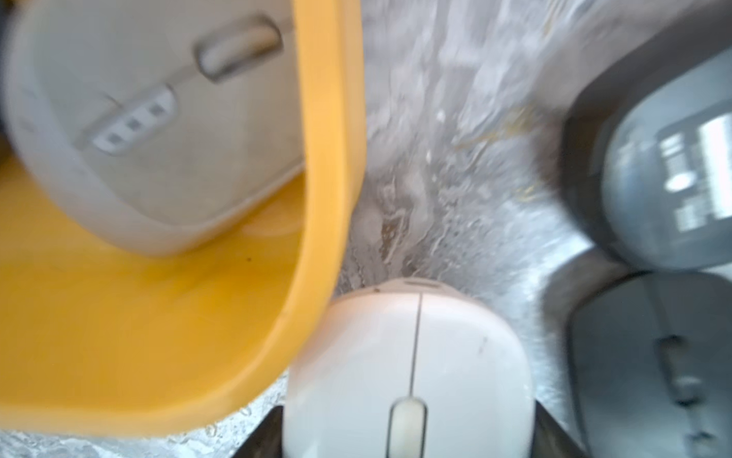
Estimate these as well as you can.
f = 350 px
Input: What's the depth of the surface at 384,453 in this frame? Reply in plain English.
Output: 0.069 metres or so.
Input: So which is further, the surface at 555,426 or the surface at 447,59? Reply in plain English.
Output: It's the surface at 447,59.
Input: How far from the camera would you say the surface at 543,12 is? Reply in plain English.
Output: About 0.091 metres.
Input: Compute the depth of the surface at 260,360 in camera coordinates. Reply in plain English.
Output: Maybe 0.064 metres.
Input: What's the depth to the surface at 530,224? Reply in plain English.
Output: 0.108 metres.
